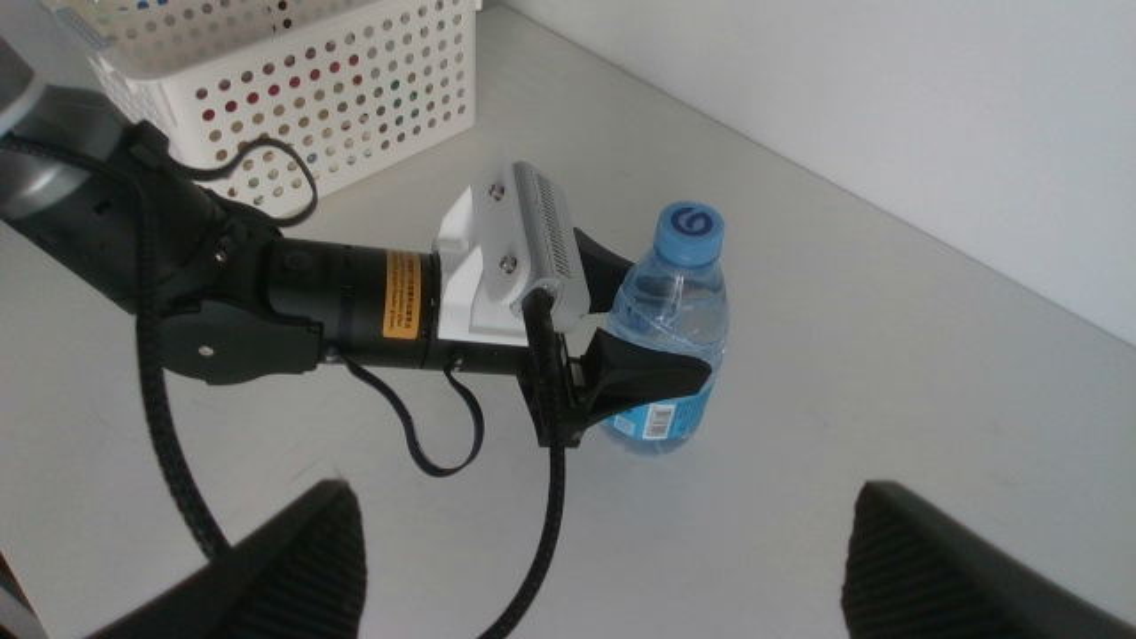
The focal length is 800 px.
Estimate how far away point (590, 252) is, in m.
0.415
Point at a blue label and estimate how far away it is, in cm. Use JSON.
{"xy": [664, 419], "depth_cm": 44.3}
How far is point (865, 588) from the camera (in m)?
0.111
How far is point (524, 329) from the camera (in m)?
0.339
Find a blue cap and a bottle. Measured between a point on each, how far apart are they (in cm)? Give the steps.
Blue cap: at (693, 224), depth ≈ 37.9 cm
Bottle: at (668, 316), depth ≈ 39.7 cm
Difference in the image plane ≈ 4.5 cm
Depth difference = 39.7 - 37.9 = 1.8 cm
Distance = sqrt(difference in the image plane^2 + depth difference^2) = sqrt(4.5^2 + 1.8^2) = 4.8 cm
